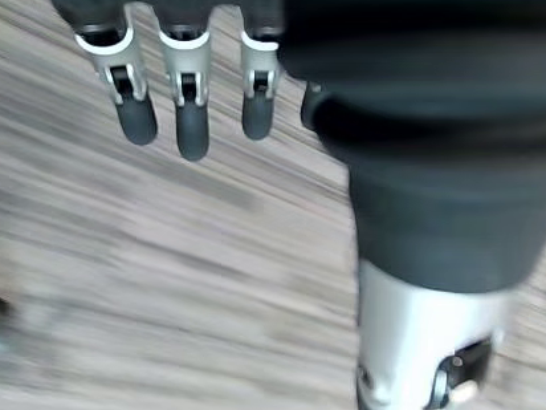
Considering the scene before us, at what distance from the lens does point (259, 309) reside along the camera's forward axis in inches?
27.01

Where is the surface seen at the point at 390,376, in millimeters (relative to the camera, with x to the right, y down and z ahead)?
(38, 57, 135)

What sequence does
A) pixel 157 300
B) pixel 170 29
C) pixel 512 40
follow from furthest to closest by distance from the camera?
1. pixel 157 300
2. pixel 170 29
3. pixel 512 40

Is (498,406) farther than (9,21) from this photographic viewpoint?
Yes

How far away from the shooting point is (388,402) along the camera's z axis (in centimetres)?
14.3

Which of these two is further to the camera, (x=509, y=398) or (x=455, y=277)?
(x=509, y=398)

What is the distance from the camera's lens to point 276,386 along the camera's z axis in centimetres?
71.2

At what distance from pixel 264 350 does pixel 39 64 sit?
0.561 metres

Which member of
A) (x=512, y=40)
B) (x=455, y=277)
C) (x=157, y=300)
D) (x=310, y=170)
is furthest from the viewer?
(x=310, y=170)

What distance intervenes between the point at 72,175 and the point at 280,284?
382 millimetres

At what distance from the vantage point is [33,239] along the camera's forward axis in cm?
51.5

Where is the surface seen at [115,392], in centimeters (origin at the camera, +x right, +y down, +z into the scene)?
(-23.6, 28.2, 57.7)

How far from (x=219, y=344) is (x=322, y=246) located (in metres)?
0.254

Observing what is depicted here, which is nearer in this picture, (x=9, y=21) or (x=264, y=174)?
(x=9, y=21)

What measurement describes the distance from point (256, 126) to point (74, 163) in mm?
430

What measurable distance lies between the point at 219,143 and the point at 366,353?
1.756ft

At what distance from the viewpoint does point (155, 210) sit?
594 millimetres

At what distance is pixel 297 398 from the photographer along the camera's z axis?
0.736 meters

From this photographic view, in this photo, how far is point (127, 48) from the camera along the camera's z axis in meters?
0.139

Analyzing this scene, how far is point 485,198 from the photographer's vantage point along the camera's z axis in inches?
2.35

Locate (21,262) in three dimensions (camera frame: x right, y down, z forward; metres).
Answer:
(-0.338, 0.076, 0.510)

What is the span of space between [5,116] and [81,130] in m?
0.092

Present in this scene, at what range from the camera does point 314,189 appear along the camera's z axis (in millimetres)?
729
